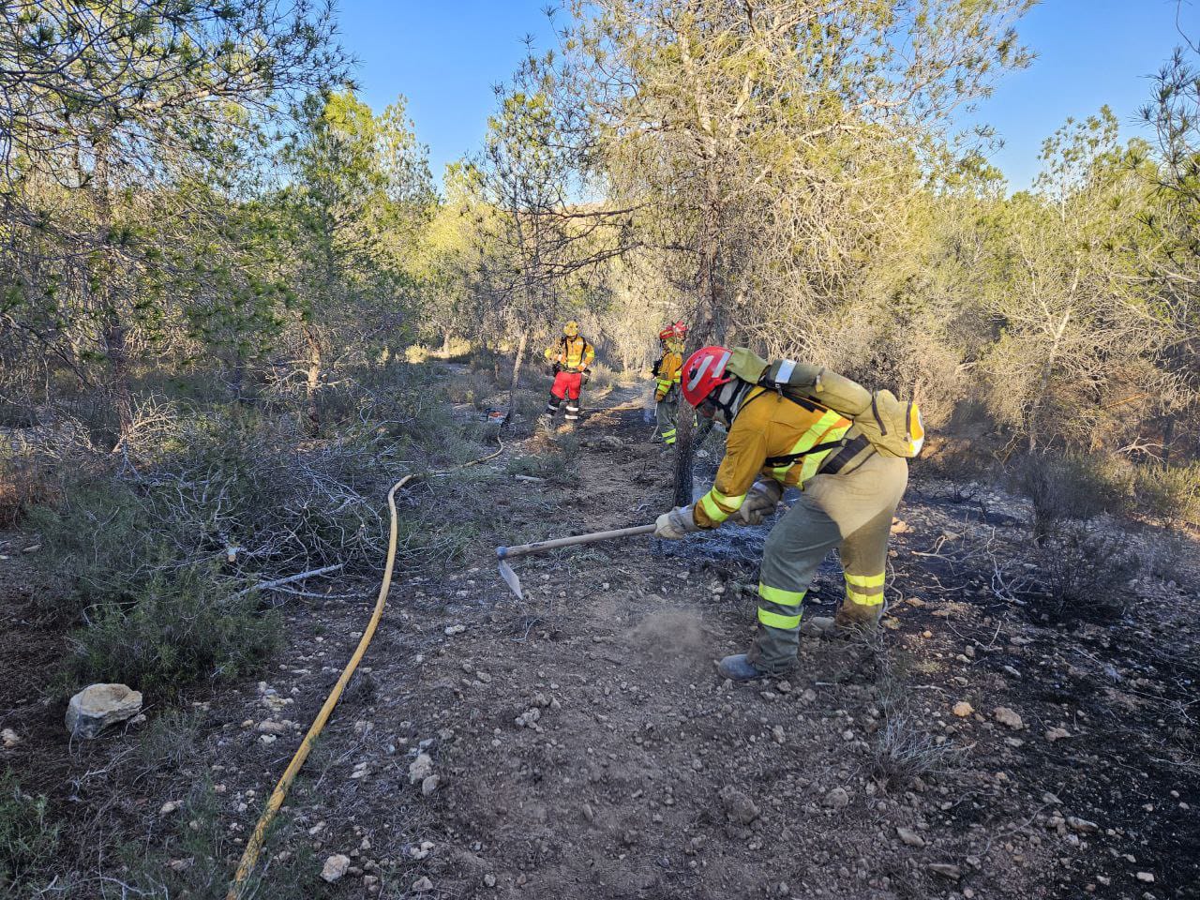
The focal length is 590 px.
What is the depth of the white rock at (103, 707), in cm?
266.4
